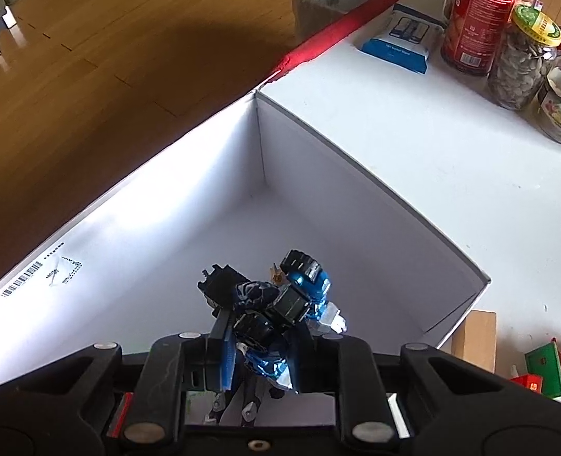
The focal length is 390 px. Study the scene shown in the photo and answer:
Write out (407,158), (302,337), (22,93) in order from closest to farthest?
(302,337) → (407,158) → (22,93)

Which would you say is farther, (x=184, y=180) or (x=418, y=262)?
(x=184, y=180)

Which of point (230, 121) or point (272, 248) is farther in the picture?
point (272, 248)

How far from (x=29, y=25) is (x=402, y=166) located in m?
1.561

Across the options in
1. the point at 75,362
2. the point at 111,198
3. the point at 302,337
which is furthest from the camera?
the point at 111,198

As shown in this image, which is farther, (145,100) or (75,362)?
(145,100)

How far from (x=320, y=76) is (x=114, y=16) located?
40.85 inches

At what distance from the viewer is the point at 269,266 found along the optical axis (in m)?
0.325

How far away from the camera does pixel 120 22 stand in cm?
106.7

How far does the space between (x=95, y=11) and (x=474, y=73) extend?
4.243 feet

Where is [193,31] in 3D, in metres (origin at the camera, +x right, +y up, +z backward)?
(-0.245, 0.565, -0.997)

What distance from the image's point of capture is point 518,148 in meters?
0.386

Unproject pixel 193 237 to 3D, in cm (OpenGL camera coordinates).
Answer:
(-7.7, -0.8, -33.7)

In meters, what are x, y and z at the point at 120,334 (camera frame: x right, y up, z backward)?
(-0.135, -0.091, -0.302)

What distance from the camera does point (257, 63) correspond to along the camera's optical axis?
905mm

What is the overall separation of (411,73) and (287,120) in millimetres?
276

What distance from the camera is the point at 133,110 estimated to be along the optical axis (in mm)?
851

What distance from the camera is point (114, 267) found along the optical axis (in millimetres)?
286

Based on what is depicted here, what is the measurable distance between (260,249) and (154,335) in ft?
0.383

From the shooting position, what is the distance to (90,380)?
69mm

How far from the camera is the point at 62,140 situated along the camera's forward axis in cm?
82.3

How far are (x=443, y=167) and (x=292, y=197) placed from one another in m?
0.169

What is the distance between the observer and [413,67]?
445 millimetres
